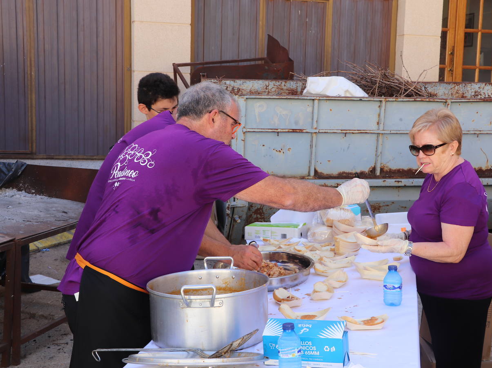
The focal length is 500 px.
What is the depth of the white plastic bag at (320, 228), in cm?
366.0
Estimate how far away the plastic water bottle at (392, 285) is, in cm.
232.0
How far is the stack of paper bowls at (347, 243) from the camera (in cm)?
325.2
